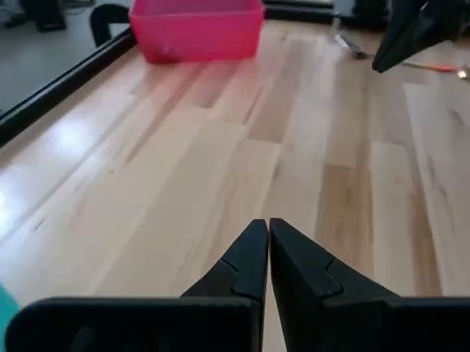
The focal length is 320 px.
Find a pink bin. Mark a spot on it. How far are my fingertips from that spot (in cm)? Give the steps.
Where the fingertips would meet: at (270, 234), depth ≈ 11.0 cm
Pink bin: at (187, 29), depth ≈ 43.3 cm
Forward = object depth - fingertip depth = 43.3 - 11.0 = 32.3 cm
Right of the fingertips ≈ -8.3 cm
Down from the fingertips ≈ -22.4 cm
Straight-line distance = √(forward² + right² + down²) = √(32.3² + (-8.3)² + (-22.4)²) = 40.2 cm
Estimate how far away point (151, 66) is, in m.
0.459
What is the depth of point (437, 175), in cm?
29.0
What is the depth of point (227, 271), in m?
0.067
